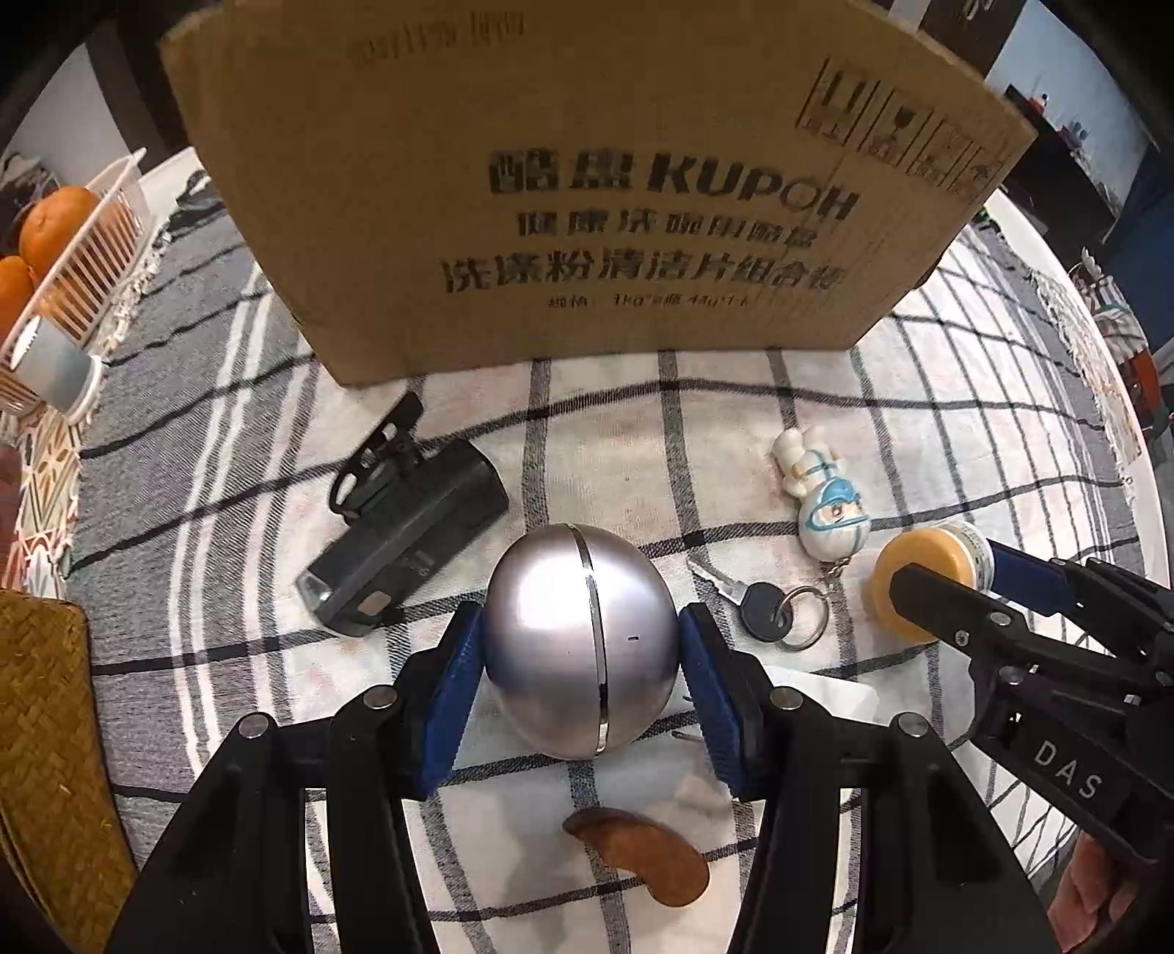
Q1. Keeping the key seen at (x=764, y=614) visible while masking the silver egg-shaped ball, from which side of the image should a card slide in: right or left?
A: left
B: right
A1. A

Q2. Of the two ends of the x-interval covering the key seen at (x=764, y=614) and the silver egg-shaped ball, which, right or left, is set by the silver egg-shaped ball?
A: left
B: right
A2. A

